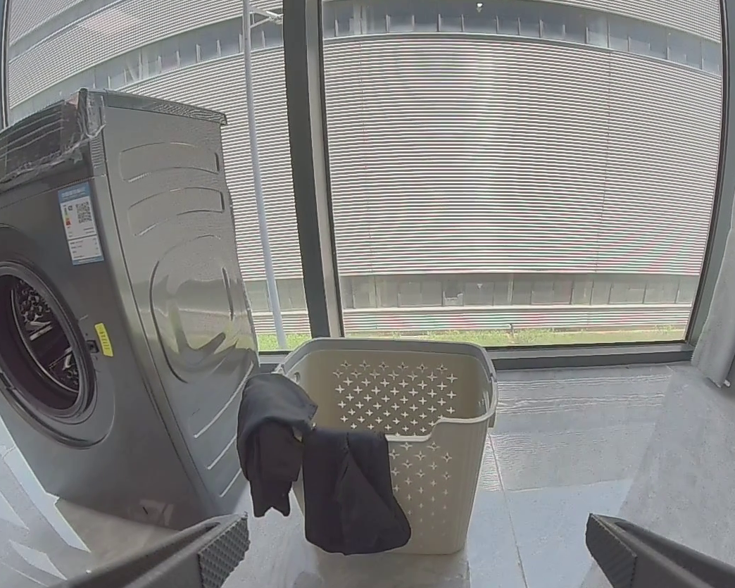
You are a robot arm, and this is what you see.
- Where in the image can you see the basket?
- <422, 415>
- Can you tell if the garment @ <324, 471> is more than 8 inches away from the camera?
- Yes
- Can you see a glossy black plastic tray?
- No
